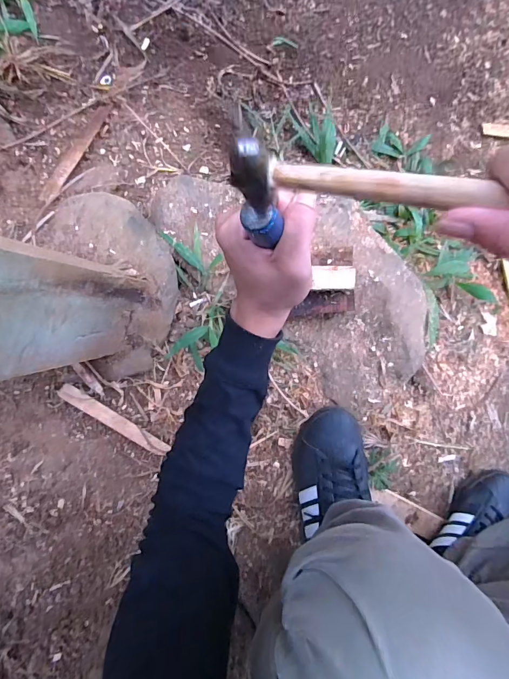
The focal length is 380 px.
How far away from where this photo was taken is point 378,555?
198 mm

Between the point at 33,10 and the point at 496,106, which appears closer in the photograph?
the point at 33,10

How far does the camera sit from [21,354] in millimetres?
287

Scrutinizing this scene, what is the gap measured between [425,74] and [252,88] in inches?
14.71

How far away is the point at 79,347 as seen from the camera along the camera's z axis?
1.228 feet

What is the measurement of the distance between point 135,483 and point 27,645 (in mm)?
229

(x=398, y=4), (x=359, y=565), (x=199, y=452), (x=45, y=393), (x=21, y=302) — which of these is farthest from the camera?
(x=398, y=4)

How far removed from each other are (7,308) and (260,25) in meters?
0.736

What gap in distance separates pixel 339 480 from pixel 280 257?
37.8cm

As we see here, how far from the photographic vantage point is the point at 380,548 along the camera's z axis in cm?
20.3

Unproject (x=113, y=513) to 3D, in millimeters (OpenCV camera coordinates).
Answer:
(-195, 240, 531)

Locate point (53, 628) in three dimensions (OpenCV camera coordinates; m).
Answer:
(-0.262, 0.376, 0.501)

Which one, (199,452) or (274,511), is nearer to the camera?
(199,452)

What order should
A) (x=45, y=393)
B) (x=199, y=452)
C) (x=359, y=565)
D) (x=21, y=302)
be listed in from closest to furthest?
1. (x=359, y=565)
2. (x=21, y=302)
3. (x=199, y=452)
4. (x=45, y=393)

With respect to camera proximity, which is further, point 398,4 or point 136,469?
point 398,4

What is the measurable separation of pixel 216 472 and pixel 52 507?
28.5cm

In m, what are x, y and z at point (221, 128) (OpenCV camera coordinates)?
(-0.053, -0.335, 0.611)

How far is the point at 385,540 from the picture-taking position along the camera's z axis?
21.4 cm

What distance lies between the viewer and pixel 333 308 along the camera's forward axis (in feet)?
1.628

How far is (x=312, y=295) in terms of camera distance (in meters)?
0.492

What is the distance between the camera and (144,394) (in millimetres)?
519

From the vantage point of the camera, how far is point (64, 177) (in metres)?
0.540

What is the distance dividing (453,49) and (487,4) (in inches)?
6.12
